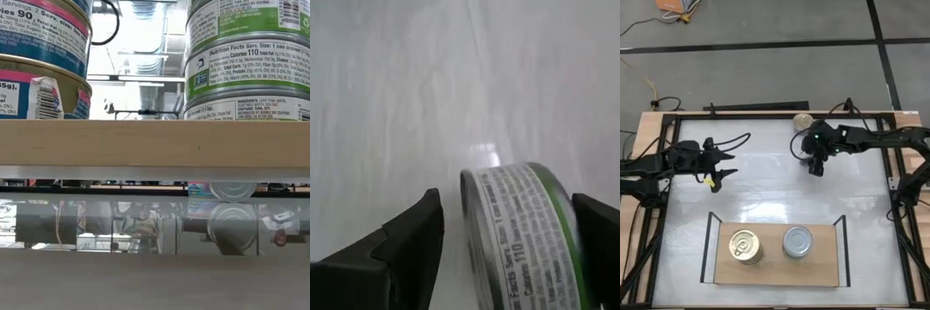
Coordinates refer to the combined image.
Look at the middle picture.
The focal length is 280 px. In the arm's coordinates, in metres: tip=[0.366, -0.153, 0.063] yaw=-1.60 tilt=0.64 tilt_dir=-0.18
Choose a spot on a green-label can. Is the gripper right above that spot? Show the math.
Green-label can: pixel (526, 232)
Where the gripper would land: (509, 204)
Gap right in the image ≈ -0.001 m
Gap up in the image ≈ -0.011 m
Image right, in the arm's axes = (cos(yaw), sin(yaw)) = (cos(-1.60), sin(-1.60)) = (-0.029, -1.000)
Image up, in the arm's axes = (-sin(yaw), cos(yaw)) = (1.000, -0.029)
Move = gap right × image right + gap up × image up = -0.001 × (-0.029, -1.000) + (-0.011) × (1.000, -0.029) = (-0.011, 0.001) m
Goal = tip + move = (0.366, -0.153) + (-0.011, 0.001) = (0.355, -0.152) m
Distance to move = √((-0.011)² + 0.001²) = 0.011 m
Lined up (within 0.02 m)? 0.011 < 0.02, so yes
